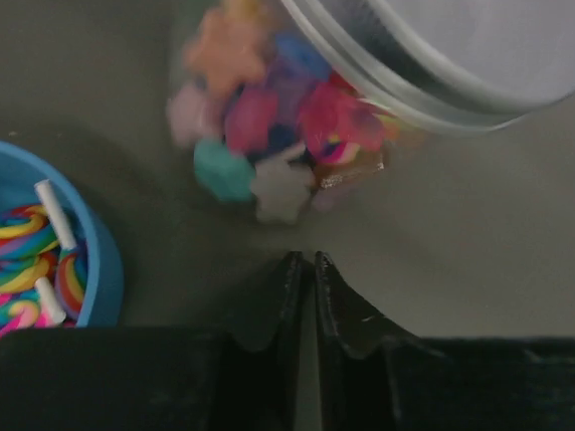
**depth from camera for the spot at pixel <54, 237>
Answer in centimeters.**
~11.1 centimeters.

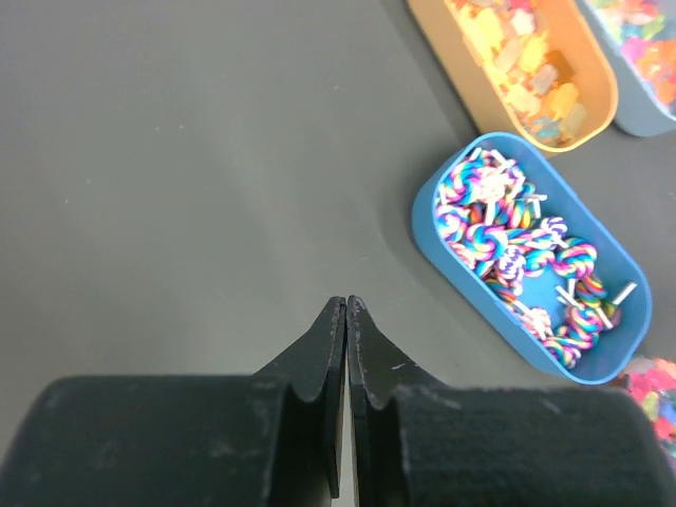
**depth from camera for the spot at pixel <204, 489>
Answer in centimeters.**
~2.9 centimeters.

